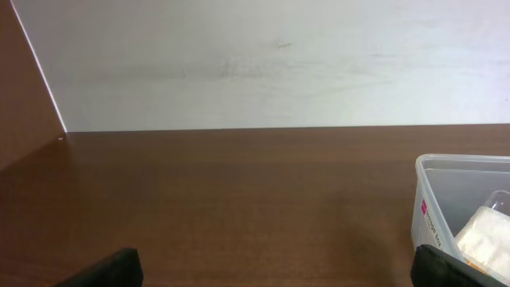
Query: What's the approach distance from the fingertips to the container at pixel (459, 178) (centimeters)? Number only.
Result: 18.8
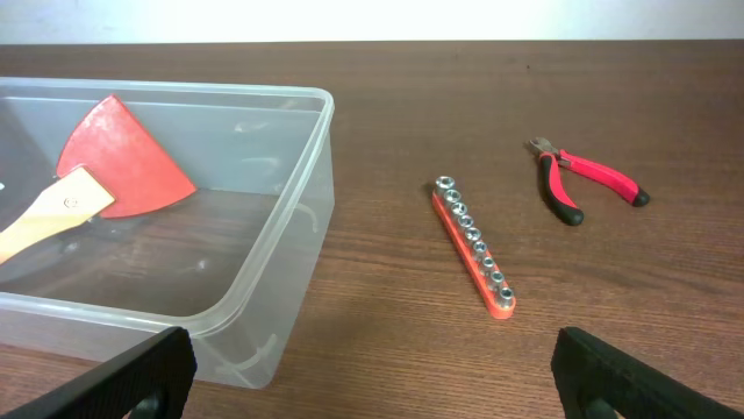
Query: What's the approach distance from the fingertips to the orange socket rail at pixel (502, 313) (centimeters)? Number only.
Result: 11.9
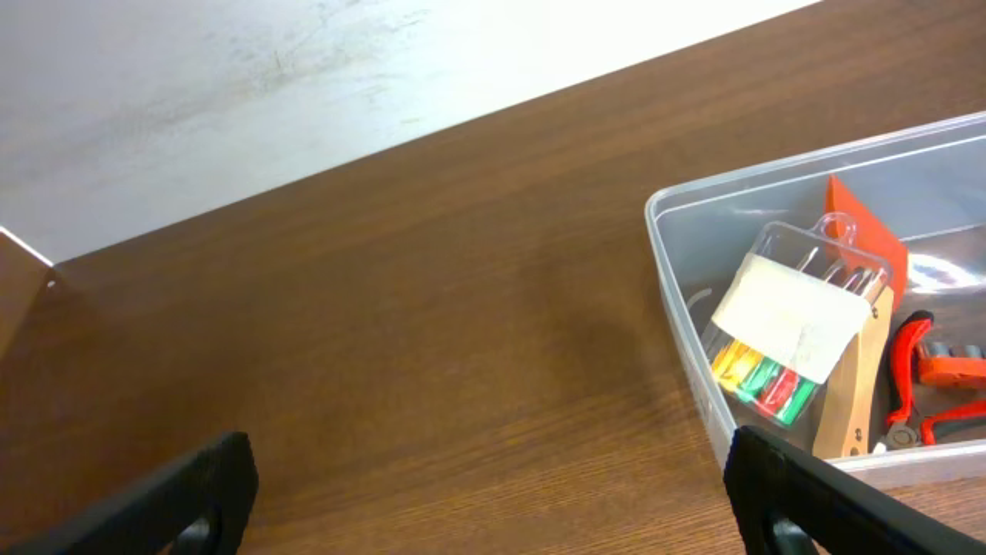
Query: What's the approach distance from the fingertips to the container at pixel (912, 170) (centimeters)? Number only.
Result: 24.7
